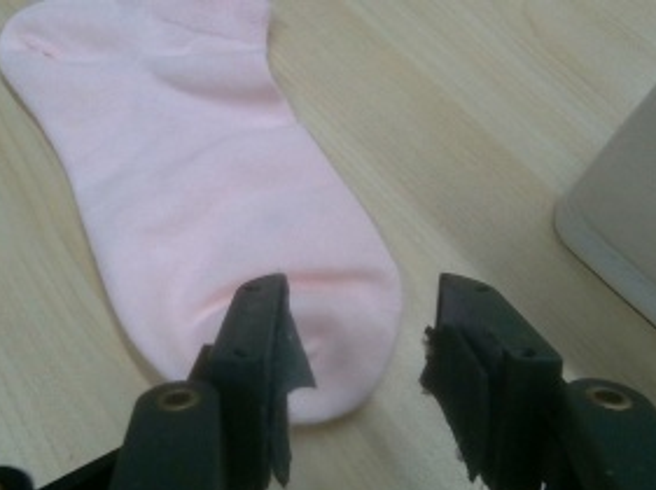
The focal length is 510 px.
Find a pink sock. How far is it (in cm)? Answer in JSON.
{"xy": [218, 204], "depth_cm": 16.8}
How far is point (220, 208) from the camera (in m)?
0.168
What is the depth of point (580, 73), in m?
0.194
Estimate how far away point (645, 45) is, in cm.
20.0
